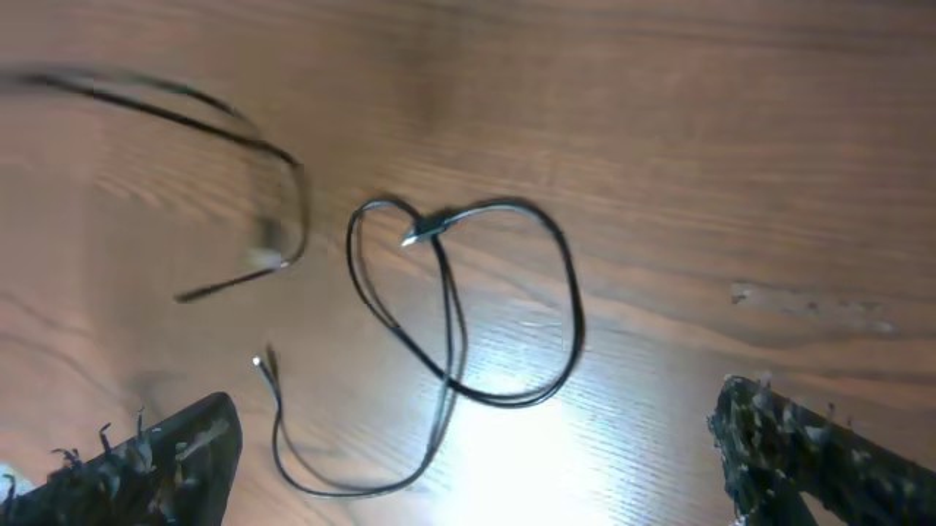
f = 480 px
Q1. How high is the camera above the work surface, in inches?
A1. The camera is at 13.3 inches.

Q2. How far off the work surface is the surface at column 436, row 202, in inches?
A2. Its height is 0.0 inches.

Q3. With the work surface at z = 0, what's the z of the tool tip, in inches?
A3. The tips are 10.0 inches up.

